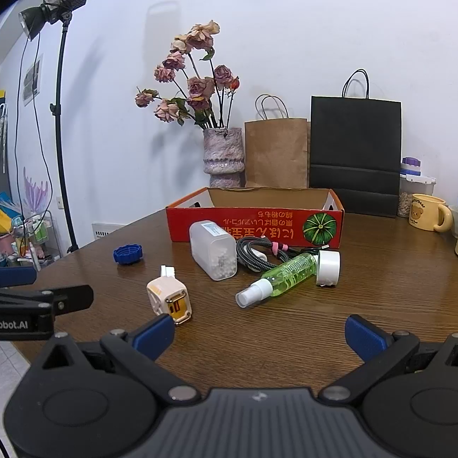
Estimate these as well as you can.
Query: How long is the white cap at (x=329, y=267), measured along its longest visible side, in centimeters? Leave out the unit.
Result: 4.7
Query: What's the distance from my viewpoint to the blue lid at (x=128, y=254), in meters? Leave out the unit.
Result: 0.424
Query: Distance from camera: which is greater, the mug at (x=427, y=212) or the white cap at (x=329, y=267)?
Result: mug
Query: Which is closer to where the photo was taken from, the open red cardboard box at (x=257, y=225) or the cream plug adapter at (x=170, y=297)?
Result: cream plug adapter
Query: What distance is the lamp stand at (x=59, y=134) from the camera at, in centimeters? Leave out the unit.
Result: 69.8
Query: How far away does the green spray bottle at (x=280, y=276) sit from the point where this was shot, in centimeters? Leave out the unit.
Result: 32.2
